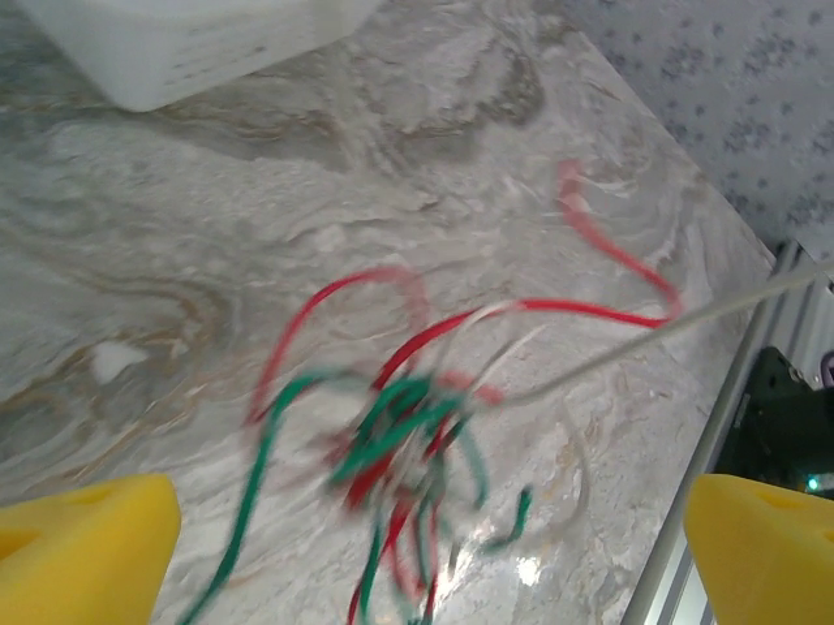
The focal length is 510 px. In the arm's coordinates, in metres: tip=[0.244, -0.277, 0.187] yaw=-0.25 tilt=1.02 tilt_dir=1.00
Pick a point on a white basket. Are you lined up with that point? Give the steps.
White basket: pixel (151, 52)
Going straight down, the gripper lands at: (262, 553)
Offset right in the picture: about -0.091 m
Offset up in the picture: about 0.196 m
Picture right, in the arm's axes = (cos(yaw), sin(yaw)) = (cos(-0.25), sin(-0.25)) = (0.969, -0.247)
Picture up, in the arm's axes = (-sin(yaw), cos(yaw)) = (0.247, 0.969)
Move = offset right * picture right + offset up * picture up = -0.091 * (0.969, -0.247) + 0.196 * (0.247, 0.969) = (-0.040, 0.212) m
Goal = tip + move = (0.244, -0.277) + (-0.040, 0.212) = (0.204, -0.065) m
Length of the move = sqrt((-0.040)^2 + 0.212^2) = 0.216 m
Lined up (within 0.02 m)? 0.216 >= 0.02, so no
